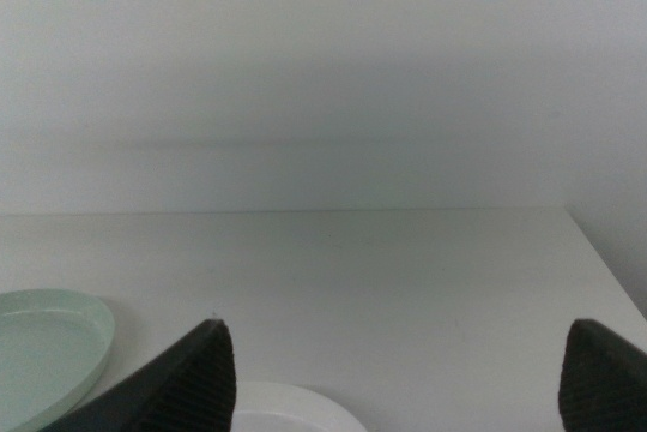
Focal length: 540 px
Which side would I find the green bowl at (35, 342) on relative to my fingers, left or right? Left
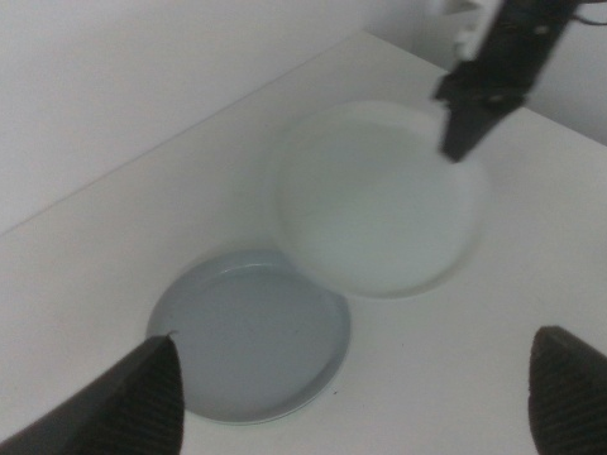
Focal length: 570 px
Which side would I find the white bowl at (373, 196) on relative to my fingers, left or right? Right
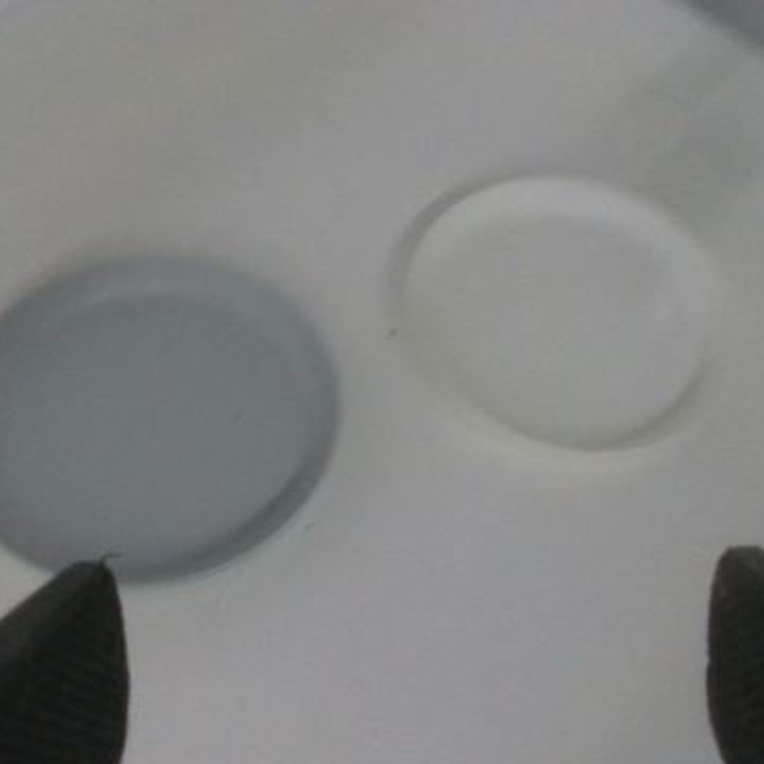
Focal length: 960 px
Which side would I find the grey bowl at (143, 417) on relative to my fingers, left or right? Left
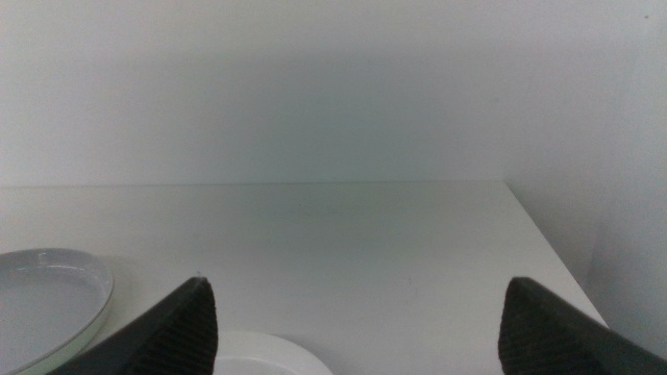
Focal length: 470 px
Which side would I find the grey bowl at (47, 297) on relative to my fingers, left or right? Left
